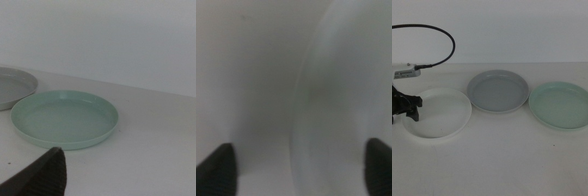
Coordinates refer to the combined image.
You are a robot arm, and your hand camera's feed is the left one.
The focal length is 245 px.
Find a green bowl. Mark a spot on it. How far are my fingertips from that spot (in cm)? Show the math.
Where the fingertips would meet: pixel (140, 165), depth ≈ 11.9 cm
Green bowl: pixel (64, 118), depth ≈ 45.6 cm
Ahead = object depth - fingertip depth = 45.6 - 11.9 = 33.7 cm
Right of the fingertips ≈ -12.1 cm
Down from the fingertips ≈ 0.3 cm
Total distance = √(ahead² + right² + down²) = √(33.7² + (-12.1)² + 0.3²) = 35.8 cm
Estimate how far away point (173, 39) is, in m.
0.584
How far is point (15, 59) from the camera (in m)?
0.653
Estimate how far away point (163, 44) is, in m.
0.591
